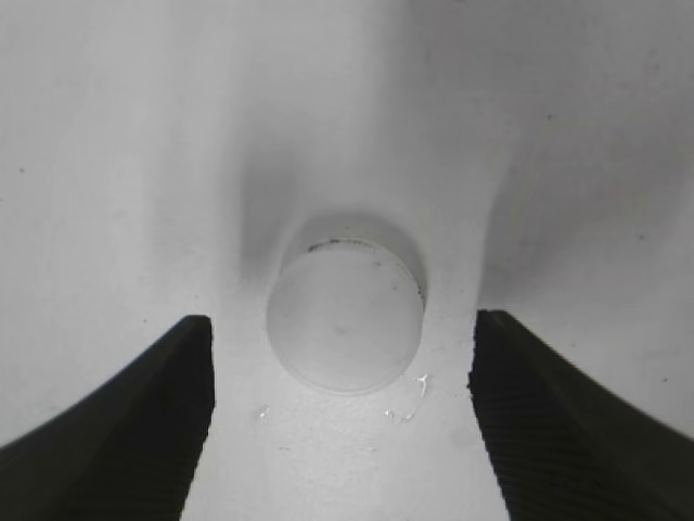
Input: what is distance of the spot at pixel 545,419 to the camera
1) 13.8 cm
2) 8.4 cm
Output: 2)
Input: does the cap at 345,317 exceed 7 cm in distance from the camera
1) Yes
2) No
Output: 1)
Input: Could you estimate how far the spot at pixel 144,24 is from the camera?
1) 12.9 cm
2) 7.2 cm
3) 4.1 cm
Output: 1)
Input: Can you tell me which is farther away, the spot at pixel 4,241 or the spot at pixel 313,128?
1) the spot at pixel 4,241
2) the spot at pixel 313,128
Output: 1)
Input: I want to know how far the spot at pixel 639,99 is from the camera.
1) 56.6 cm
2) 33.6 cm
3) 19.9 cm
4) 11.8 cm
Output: 4)
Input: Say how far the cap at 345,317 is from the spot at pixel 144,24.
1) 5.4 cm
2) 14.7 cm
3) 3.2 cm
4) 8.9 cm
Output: 4)
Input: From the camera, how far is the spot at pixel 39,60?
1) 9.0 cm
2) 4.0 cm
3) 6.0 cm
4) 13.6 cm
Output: 4)
